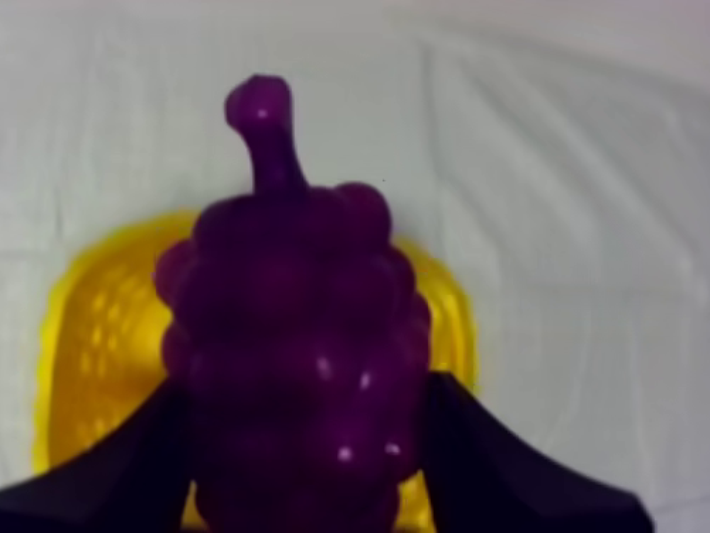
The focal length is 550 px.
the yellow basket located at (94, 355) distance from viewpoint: 19.6 cm
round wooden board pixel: Not in frame
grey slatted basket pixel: Grey slatted basket not found
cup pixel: Not in this picture
